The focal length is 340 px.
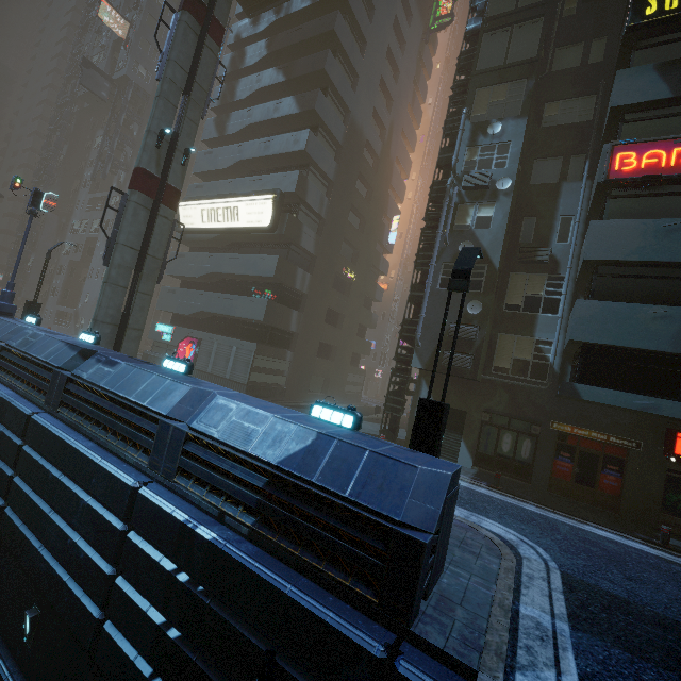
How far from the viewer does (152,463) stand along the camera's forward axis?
26.1ft

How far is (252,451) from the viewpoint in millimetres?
6727

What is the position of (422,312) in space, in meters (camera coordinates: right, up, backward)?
(3.84, 1.31, -15.88)

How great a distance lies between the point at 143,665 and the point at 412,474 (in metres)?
6.40

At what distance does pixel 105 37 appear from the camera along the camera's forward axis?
1661 inches

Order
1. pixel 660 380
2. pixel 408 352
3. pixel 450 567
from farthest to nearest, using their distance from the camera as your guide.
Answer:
pixel 408 352 > pixel 660 380 > pixel 450 567

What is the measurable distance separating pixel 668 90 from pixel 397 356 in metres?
14.4

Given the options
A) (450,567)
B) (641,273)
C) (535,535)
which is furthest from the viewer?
(641,273)

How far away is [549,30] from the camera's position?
17.5m

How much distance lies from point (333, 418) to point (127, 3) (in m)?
62.0

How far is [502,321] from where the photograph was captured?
52.9 feet

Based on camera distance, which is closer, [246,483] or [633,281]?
[246,483]

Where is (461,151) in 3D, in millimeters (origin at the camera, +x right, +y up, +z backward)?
(6041, 9447, -17031)

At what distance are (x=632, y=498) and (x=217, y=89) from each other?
127 feet

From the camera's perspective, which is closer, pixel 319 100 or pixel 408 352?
pixel 408 352

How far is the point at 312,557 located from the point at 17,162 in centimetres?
8775

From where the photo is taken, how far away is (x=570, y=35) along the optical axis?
55.4 ft

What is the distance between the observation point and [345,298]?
1204 inches

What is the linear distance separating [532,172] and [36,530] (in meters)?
23.3

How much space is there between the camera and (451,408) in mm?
16656

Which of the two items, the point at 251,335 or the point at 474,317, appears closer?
the point at 474,317

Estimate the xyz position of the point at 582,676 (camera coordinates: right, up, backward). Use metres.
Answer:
(3.25, -4.50, -4.57)

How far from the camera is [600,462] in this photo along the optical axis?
1362cm
